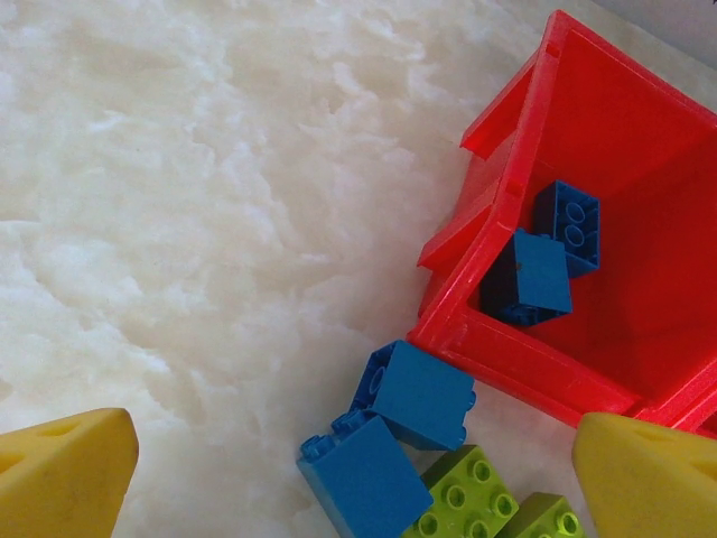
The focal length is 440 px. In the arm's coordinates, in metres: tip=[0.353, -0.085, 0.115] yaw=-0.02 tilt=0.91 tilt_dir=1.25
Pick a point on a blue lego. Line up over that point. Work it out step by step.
Blue lego: pixel (421, 397)
Spot straight below the gripper: (265, 445)
Gap right in the image ≈ 0.056 m
Gap up in the image ≈ 0.019 m
Image right, in the arm's axes = (cos(yaw), sin(yaw)) = (cos(-0.02), sin(-0.02)) = (1.000, -0.020)
Image up, in the arm's axes = (-sin(yaw), cos(yaw)) = (0.020, 1.000)
Move = gap right × image right + gap up × image up = 0.056 × (1.000, -0.020) + 0.019 × (0.020, 1.000) = (0.056, 0.018) m
Target = tip + move = (0.353, -0.085) + (0.056, 0.018) = (0.409, -0.067) m
Distance to move = √(0.056² + 0.018²) = 0.059 m
Lined up before moving (within 0.02 m)? 0.059 ≥ 0.02, so no
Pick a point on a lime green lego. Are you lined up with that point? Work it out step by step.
Lime green lego: pixel (474, 504)
Spot straight below the gripper: (265, 445)
Gap right in the image ≈ 0.083 m
Gap up in the image ≈ -0.022 m
Image right, in the arm's axes = (cos(yaw), sin(yaw)) = (cos(-0.02), sin(-0.02)) = (1.000, -0.020)
Image up, in the arm's axes = (-sin(yaw), cos(yaw)) = (0.020, 1.000)
Move = gap right × image right + gap up × image up = 0.083 × (1.000, -0.020) + (-0.022) × (0.020, 1.000) = (0.083, -0.024) m
Target = tip + move = (0.353, -0.085) + (0.083, -0.024) = (0.436, -0.109) m
Distance to move = √(0.083² + (-0.024)²) = 0.086 m
Lined up (within 0.02 m)? 0.086 ≥ 0.02, so no
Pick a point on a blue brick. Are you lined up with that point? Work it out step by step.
Blue brick: pixel (566, 213)
Spot straight below the gripper: (265, 445)
Gap right in the image ≈ 0.156 m
Gap up in the image ≈ 0.126 m
Image right, in the arm's axes = (cos(yaw), sin(yaw)) = (cos(-0.02), sin(-0.02)) = (1.000, -0.020)
Image up, in the arm's axes = (-sin(yaw), cos(yaw)) = (0.020, 1.000)
Move = gap right × image right + gap up × image up = 0.156 × (1.000, -0.020) + 0.126 × (0.020, 1.000) = (0.159, 0.123) m
Target = tip + move = (0.353, -0.085) + (0.159, 0.123) = (0.512, 0.038) m
Distance to move = √(0.159² + 0.123²) = 0.201 m
Lined up (within 0.02 m)? 0.201 ≥ 0.02, so no
